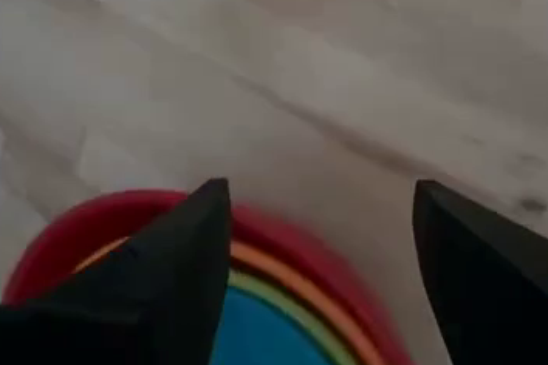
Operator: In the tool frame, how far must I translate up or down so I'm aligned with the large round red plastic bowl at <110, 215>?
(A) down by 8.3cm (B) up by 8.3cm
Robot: (A)
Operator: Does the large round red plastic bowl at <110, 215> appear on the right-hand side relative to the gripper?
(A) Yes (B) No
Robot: (B)
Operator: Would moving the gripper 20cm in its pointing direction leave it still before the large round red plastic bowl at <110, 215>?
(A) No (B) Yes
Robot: (A)
